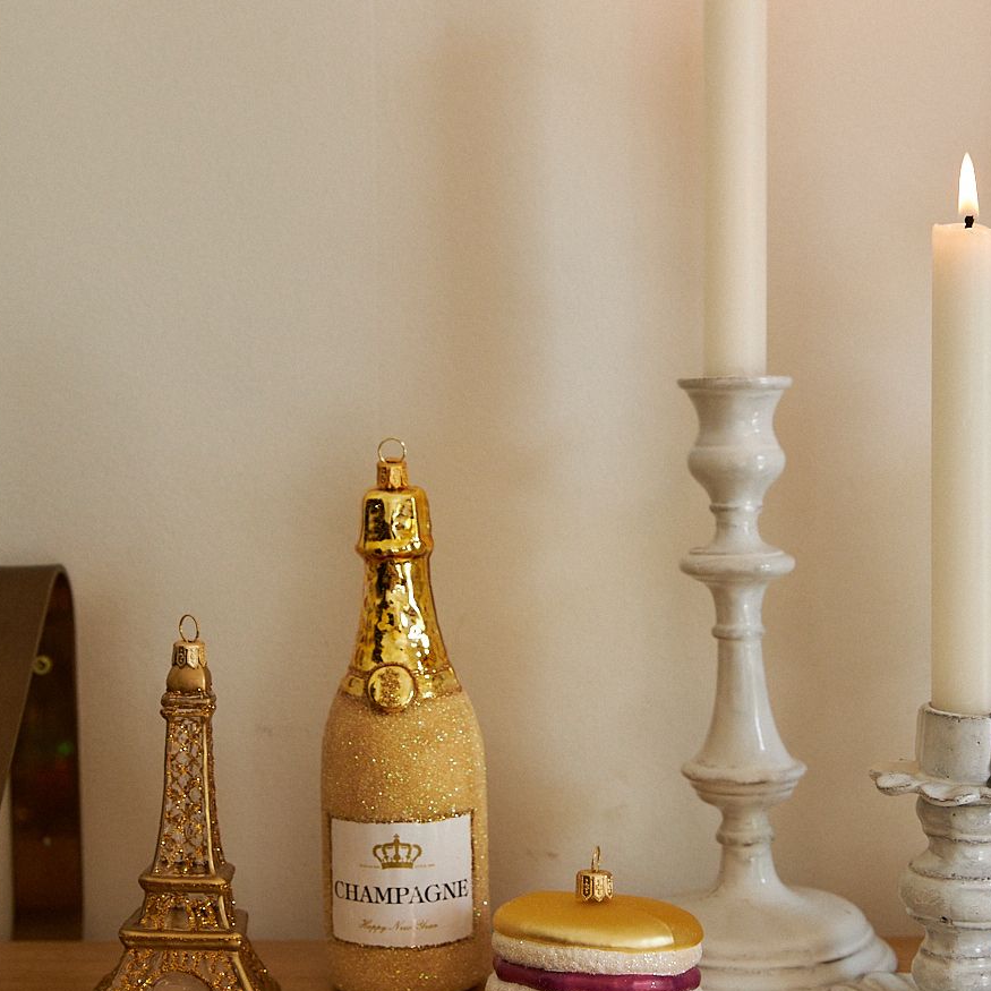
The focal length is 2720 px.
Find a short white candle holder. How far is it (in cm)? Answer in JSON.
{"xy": [750, 742], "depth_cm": 89.8}
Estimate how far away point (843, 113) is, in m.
0.958
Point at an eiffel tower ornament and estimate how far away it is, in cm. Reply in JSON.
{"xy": [187, 888], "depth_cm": 86.4}
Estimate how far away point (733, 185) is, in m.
0.894
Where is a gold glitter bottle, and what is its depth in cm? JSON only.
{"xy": [400, 777], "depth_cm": 87.1}
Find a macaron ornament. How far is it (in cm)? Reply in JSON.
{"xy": [597, 965], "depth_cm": 82.5}
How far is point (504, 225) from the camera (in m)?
0.958
